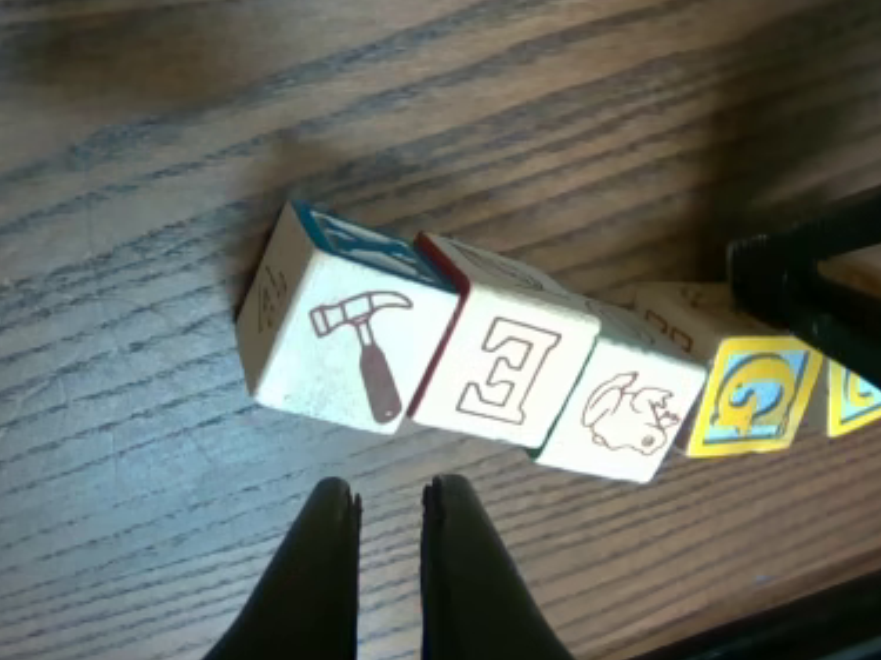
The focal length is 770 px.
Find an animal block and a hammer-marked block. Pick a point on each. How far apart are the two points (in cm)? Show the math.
Animal block: pixel (760, 362), depth ~ 16.4 cm
Hammer-marked block: pixel (346, 308), depth ~ 13.0 cm
Difference across the image ~ 8.9 cm
Depth difference = 16.4 - 13.0 = 3.4 cm
Straight-line distance = sqrt(difference across the image**2 + depth difference**2) = sqrt(8.9**2 + 3.4**2) = 9.5 cm
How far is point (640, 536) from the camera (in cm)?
21.6
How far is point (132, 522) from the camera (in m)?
0.169
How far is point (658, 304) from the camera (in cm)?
17.7
